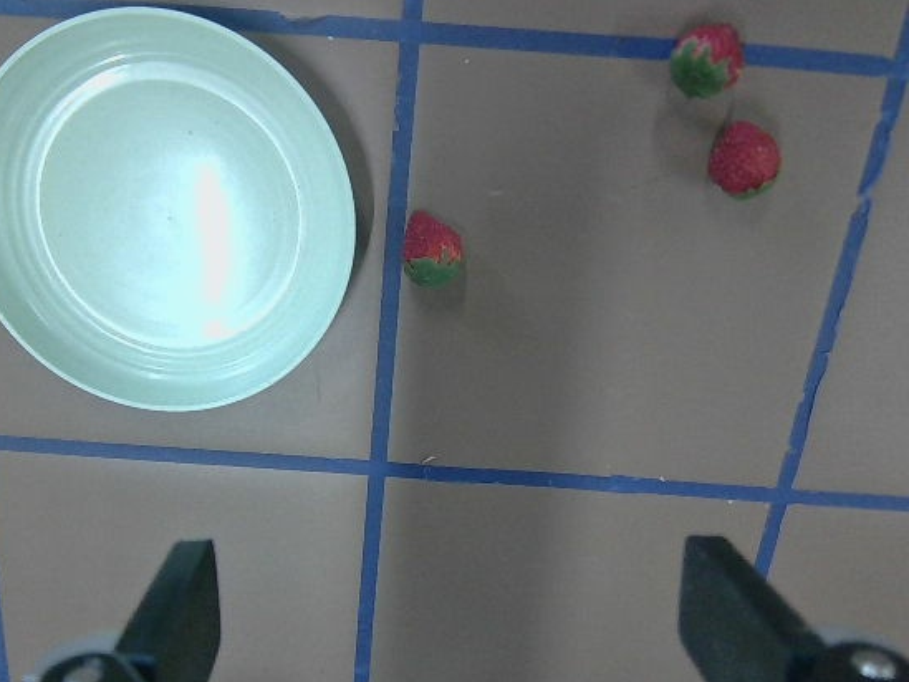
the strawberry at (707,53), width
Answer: Approx. 3.0cm.
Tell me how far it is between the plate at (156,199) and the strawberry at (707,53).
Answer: Approx. 27.2cm.
